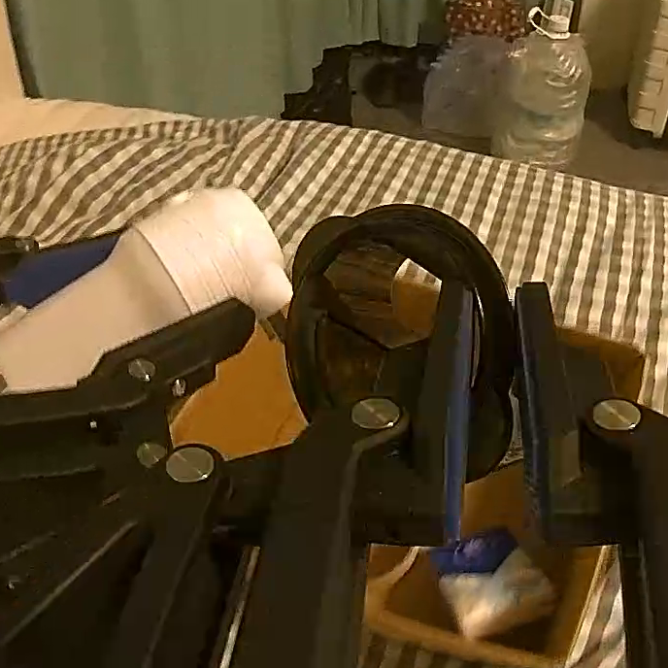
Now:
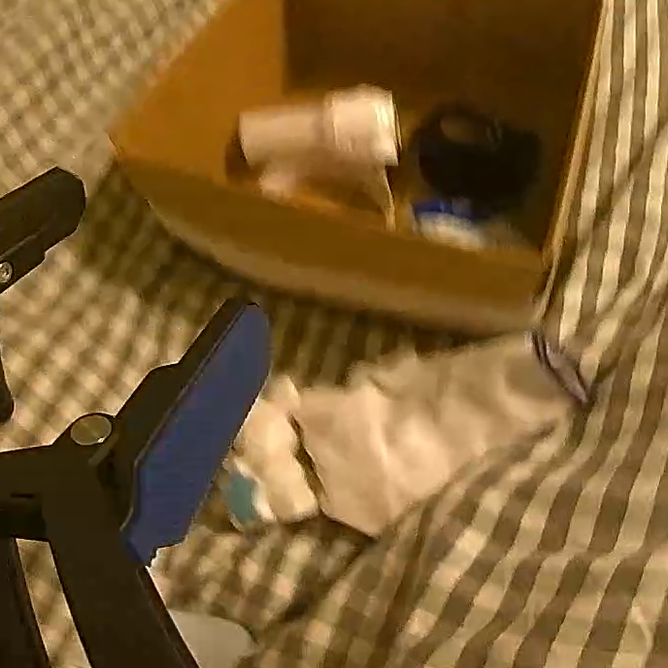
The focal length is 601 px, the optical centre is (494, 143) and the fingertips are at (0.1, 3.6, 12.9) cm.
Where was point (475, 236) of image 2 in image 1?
[494, 587]
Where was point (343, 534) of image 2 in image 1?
out of view
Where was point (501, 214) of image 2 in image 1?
[521, 548]
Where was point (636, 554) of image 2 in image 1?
out of view
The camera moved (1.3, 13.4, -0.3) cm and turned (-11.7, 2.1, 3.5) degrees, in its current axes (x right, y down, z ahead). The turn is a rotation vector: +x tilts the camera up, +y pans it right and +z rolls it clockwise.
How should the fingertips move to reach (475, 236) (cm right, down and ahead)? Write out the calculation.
Same point in image 1: (494, 587)
Lens distortion: too large to triangulate
Estimated depth ≈ 28.9 cm
Right of the camera = (x − centre x) × depth / focal length = (475 − 494) × 28.9 / 601 = -0.9 cm
Down from the camera = (y − centre y) × depth / focal length = (236 − 143) × 28.9 / 601 = 4.5 cm
Offset = (right, down, depth) − fingertips = (-0.9, 4.5, 28.9) − (0.1, 3.6, 12.9) = (-1.0, 0.9, 16.0) cm
Would the fingertips close on that exact spot? no
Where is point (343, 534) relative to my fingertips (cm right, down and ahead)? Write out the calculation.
Same point in image 1: out of view, so can't triangulate
Estimated depth ≈ 22.4 cm
Right of the camera ≈ -6.9 cm
Down from the camera ≈ 17.8 cm
Offset = (right, down, depth) − fingertips = (-6.9, 17.8, 22.4) − (0.1, 3.6, 12.9) = (-7.0, 14.2, 9.5) cm
Would the fingertips close on that exact spot? no
